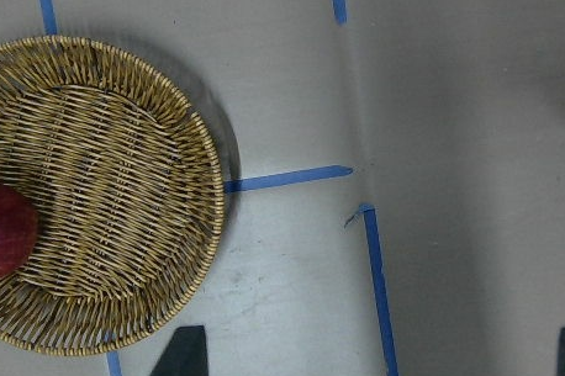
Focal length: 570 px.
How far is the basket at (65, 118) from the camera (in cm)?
45.1
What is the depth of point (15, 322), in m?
0.464
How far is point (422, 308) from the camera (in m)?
0.484
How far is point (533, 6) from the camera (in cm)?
46.4
